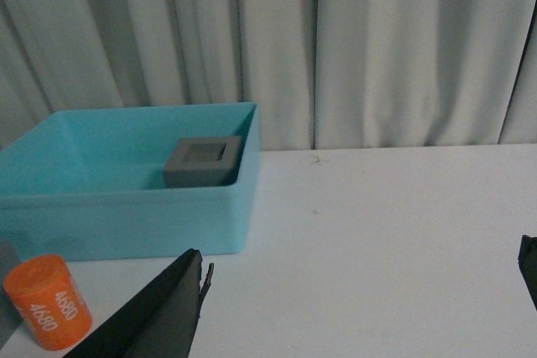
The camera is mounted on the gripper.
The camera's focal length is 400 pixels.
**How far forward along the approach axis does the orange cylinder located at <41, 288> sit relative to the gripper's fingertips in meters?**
0.162 m.

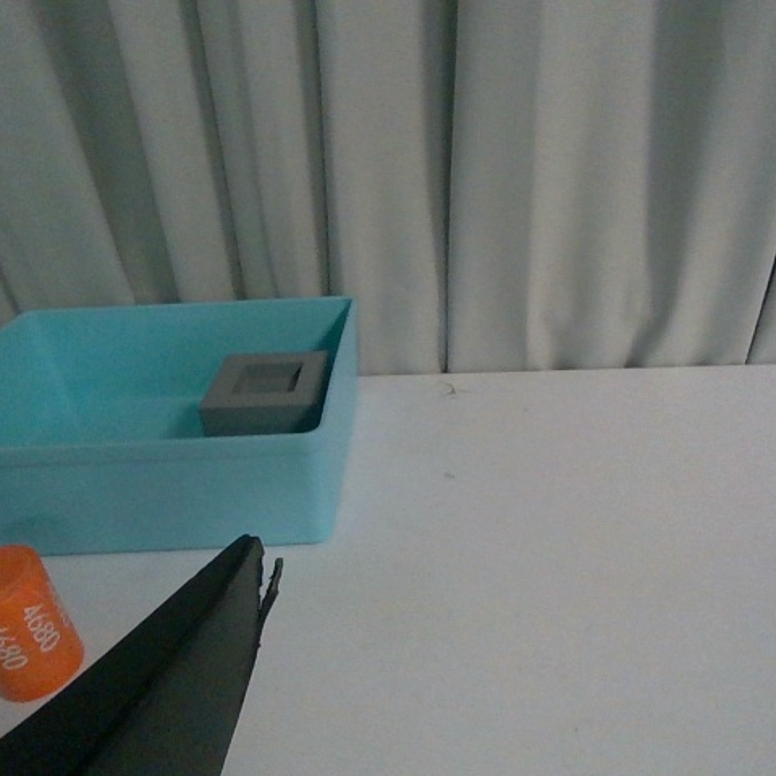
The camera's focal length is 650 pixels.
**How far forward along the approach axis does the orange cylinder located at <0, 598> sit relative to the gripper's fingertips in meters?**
0.162 m.

